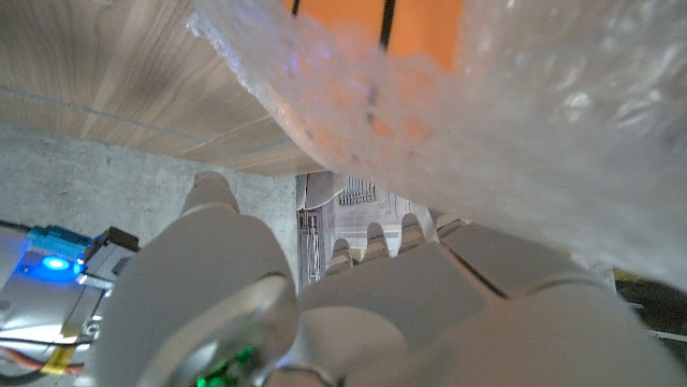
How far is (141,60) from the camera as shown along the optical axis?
0.834ft

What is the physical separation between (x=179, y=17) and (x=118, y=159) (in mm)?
557

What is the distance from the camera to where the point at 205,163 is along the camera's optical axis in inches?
28.27

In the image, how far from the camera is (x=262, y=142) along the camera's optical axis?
0.511 meters

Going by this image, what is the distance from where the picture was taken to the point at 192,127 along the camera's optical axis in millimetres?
436

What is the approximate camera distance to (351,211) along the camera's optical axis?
70.3cm

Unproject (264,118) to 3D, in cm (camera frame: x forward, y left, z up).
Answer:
(38.8, 12.0, 12.1)

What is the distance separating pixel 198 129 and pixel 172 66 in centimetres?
20.2

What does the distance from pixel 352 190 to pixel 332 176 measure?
9.3 centimetres

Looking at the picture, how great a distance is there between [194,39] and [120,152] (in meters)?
0.537

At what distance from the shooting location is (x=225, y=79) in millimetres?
281

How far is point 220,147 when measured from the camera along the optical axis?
0.553 m

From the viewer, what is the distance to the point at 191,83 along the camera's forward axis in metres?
0.293

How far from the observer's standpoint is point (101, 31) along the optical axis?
0.707ft

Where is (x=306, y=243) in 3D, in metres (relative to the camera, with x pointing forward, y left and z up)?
(0.814, 0.109, -0.136)

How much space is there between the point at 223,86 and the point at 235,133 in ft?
0.576

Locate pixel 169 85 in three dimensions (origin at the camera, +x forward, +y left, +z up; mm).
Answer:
(299, 212, 132)
